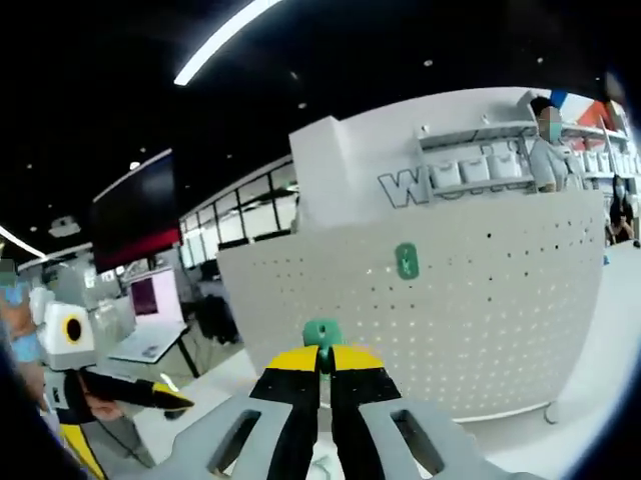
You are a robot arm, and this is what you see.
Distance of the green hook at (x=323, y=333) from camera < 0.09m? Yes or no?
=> No.
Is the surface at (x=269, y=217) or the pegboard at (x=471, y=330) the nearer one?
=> That would be the pegboard at (x=471, y=330).
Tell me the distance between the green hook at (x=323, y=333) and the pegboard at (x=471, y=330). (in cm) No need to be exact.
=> About 21cm apart.
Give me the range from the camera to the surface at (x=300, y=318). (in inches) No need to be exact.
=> Depth: 14in.
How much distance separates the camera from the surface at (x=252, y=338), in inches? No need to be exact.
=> The depth is 17in.
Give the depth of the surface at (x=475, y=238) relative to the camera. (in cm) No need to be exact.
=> About 19cm from the camera.
